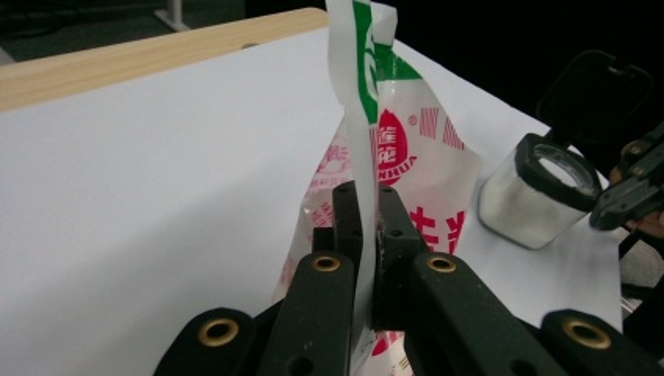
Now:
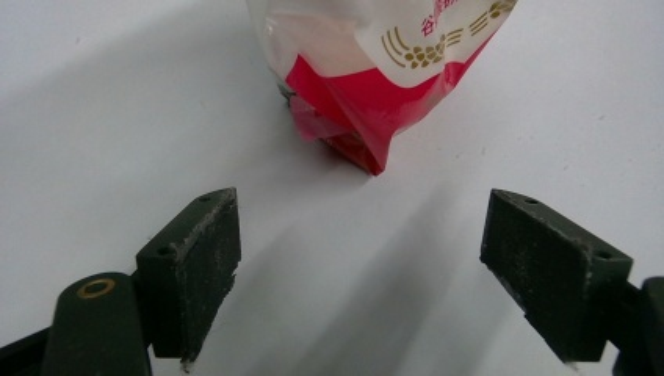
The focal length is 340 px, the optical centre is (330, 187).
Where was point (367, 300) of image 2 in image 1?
out of view
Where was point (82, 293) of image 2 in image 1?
on the gripper
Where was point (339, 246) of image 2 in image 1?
out of view
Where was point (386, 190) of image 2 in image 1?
out of view
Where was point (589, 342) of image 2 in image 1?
on the gripper
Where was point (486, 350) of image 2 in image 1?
out of view
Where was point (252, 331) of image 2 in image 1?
out of view
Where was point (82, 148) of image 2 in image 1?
out of view
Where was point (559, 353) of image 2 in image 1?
on the gripper
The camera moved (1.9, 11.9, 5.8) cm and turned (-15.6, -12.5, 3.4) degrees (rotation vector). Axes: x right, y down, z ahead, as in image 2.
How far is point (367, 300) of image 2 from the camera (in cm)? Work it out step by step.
Same point in image 1: out of view, so can't triangulate
Depth by eye: about 11.4 cm
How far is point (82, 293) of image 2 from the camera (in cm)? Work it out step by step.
Same point in image 1: it moves with the camera, so can't triangulate
Depth by eye: about 6.0 cm
